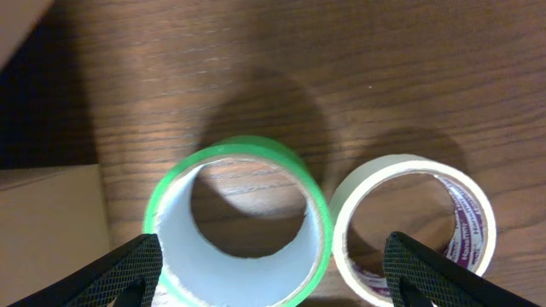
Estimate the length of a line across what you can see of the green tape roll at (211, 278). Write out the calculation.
Real span: about 8.8 cm
Opposite edges: (144, 222), (330, 219)
Apparent span = sqrt((330 - 144)^2 + (222 - 219)^2) = 186 px
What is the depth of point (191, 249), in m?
0.16
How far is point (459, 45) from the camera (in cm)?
16.3
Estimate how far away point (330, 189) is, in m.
0.18
